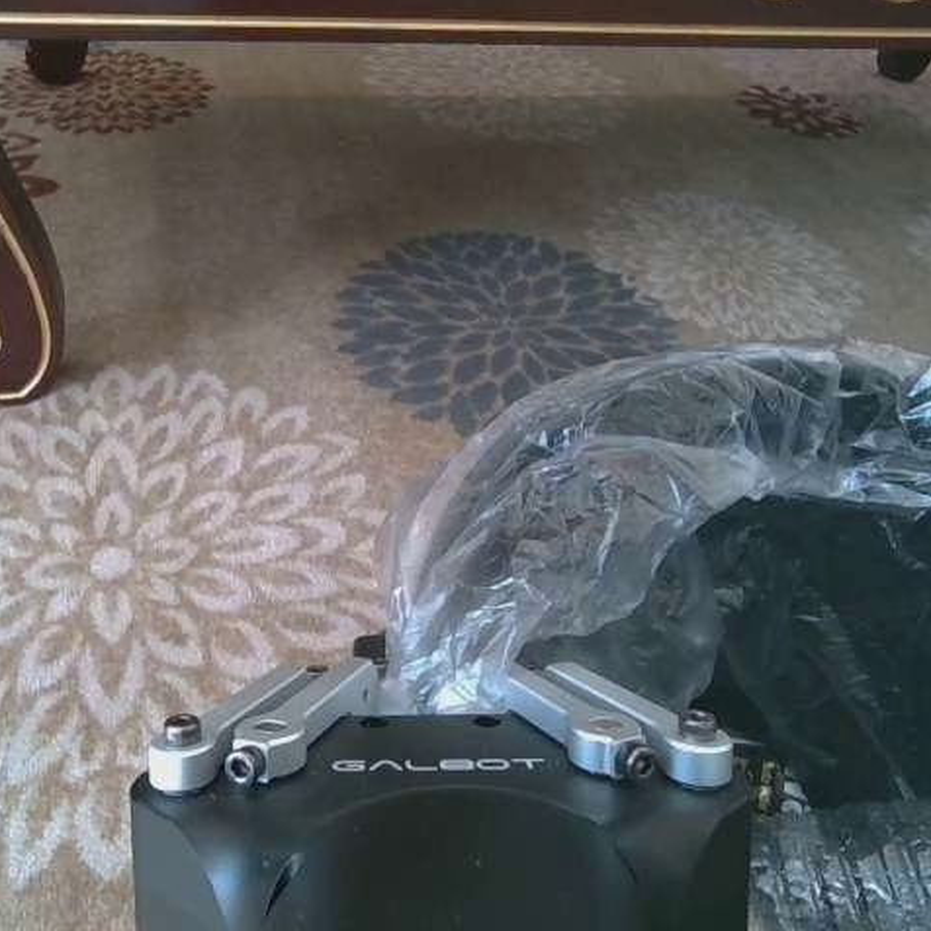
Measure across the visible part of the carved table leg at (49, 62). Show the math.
Actual span ≈ 7.9 cm
Edges: (28, 62), (85, 62)
Span in the image = 85 − 28 = 57 px
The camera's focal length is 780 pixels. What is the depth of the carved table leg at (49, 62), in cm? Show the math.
Depth = focal length × actual span ÷ span in the image = 780 × 7.9 ÷ 57 = 108.1 cm
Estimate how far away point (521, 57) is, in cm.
137.9
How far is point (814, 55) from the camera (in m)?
1.53
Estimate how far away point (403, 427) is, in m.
0.71
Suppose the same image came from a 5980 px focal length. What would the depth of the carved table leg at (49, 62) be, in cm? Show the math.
Depth = focal length × actual span ÷ span in the image = 5980 × 7.9 ÷ 57 = 828.8 cm
